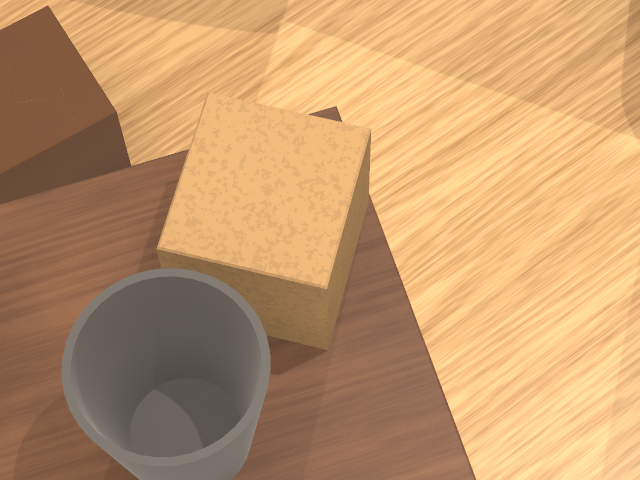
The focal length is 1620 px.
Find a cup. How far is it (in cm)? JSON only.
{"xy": [169, 375], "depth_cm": 60.1}
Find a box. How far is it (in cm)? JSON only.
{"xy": [272, 211], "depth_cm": 56.7}
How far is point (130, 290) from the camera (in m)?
0.542
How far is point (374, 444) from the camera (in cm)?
59.8
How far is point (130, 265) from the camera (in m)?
0.628
